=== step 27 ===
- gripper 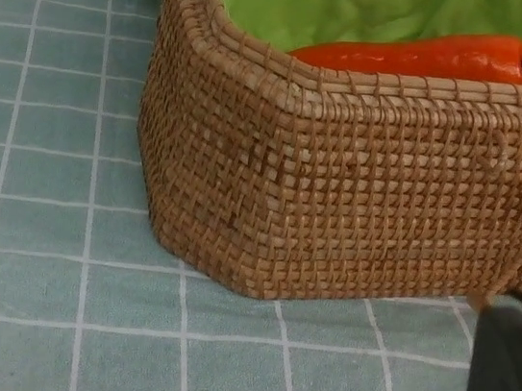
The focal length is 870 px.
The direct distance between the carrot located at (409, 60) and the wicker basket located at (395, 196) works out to 11.1 centimeters.
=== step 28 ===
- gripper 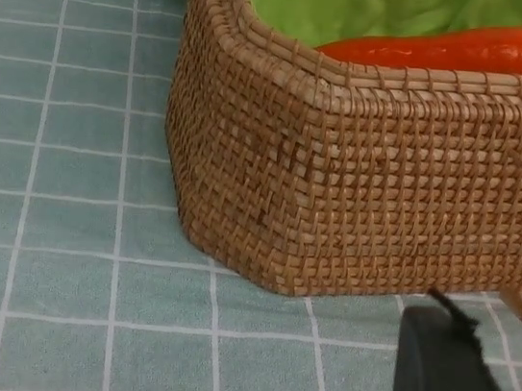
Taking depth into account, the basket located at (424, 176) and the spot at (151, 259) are 13.9 centimeters apart.
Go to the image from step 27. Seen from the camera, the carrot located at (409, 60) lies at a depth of 47.8 centimeters.
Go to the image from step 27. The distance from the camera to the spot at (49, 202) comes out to 44.7 centimeters.
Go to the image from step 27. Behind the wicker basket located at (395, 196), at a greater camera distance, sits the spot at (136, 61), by 17.2 centimeters.
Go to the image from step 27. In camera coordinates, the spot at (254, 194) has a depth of 39.0 centimeters.
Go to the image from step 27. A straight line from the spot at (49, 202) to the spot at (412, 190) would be 18.5 centimeters long.
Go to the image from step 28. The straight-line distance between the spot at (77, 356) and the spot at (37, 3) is 30.2 centimeters.
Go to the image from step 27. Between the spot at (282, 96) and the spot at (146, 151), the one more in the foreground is the spot at (282, 96).
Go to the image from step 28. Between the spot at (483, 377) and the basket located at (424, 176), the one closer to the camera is the spot at (483, 377).
